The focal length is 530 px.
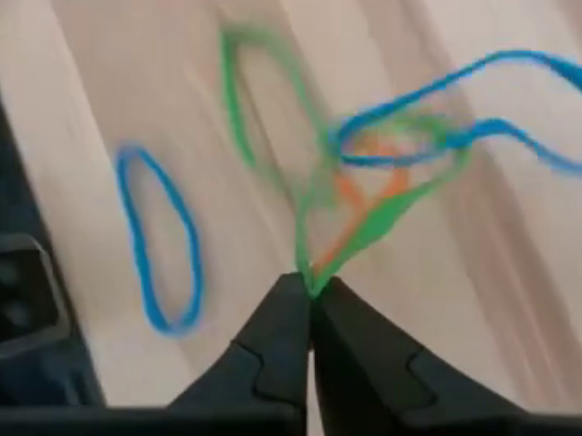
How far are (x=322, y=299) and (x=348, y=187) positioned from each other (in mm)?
107

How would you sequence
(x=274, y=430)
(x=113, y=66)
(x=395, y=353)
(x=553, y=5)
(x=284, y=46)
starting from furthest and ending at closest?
1. (x=113, y=66)
2. (x=284, y=46)
3. (x=553, y=5)
4. (x=395, y=353)
5. (x=274, y=430)

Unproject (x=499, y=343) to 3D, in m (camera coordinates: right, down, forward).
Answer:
(0.070, 0.042, 0.183)

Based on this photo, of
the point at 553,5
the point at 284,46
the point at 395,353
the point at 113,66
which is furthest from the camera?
the point at 113,66

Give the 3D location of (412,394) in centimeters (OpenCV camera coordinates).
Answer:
(1.4, 2.0, 6.3)

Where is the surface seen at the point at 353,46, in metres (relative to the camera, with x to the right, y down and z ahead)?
(0.023, -0.062, 0.193)

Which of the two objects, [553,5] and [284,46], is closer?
[553,5]

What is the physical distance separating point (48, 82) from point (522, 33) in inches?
7.62

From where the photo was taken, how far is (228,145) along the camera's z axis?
0.208 meters

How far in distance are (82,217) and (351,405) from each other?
0.183 meters

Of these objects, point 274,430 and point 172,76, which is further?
point 172,76

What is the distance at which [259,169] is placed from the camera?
8.03 inches

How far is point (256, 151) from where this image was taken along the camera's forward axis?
0.669 ft

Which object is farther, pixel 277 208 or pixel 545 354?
pixel 277 208

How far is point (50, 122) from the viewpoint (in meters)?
0.232

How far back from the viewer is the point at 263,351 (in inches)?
2.80

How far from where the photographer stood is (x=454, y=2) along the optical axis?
18.2cm

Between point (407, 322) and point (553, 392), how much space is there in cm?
5.1

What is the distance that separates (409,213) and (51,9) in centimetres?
18.0

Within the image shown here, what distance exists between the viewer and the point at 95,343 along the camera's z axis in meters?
0.229

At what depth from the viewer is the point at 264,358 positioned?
6.9cm

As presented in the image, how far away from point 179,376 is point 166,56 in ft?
0.432

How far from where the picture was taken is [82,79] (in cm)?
22.6
